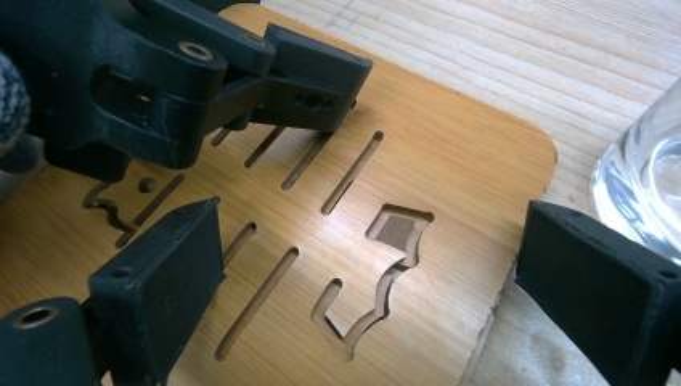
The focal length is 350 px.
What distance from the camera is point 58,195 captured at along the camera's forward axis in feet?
0.332

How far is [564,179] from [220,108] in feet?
0.378

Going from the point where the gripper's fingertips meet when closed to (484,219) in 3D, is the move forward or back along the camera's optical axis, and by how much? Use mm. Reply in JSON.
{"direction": "back", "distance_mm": 22}

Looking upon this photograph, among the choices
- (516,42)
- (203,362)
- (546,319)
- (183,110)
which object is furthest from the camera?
(516,42)

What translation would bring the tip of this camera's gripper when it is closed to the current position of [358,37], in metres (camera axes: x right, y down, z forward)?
(0.000, -0.075, 0.042)

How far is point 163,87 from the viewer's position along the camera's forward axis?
53 mm

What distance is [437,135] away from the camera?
0.334ft

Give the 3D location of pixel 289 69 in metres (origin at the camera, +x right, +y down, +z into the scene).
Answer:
(-0.012, -0.031, 0.088)

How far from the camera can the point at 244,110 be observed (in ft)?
0.251

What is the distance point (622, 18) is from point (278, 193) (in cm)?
17.2

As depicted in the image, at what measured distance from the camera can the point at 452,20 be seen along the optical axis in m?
0.158

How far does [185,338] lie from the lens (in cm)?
7.0

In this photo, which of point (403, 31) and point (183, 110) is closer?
point (183, 110)

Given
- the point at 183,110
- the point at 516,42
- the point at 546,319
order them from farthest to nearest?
the point at 516,42
the point at 546,319
the point at 183,110

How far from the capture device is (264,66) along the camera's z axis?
0.242ft

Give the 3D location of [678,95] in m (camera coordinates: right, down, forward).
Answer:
(0.099, -0.028, 0.101)

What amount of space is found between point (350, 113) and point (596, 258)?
72 millimetres

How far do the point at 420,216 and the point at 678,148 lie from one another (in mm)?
88

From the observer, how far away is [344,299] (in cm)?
8.4

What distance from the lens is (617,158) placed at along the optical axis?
0.378ft

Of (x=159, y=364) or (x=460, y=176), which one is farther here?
(x=460, y=176)

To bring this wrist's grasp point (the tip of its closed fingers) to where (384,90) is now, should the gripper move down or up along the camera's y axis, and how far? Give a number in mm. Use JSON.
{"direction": "up", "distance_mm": 39}

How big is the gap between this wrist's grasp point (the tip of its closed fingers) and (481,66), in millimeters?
84

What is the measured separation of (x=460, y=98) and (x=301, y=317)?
7.9 centimetres

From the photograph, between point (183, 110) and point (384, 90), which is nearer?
point (183, 110)

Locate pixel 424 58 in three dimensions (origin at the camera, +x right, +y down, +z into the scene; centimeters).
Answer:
(3.6, -5.7, 14.7)

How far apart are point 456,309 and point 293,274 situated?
40 millimetres
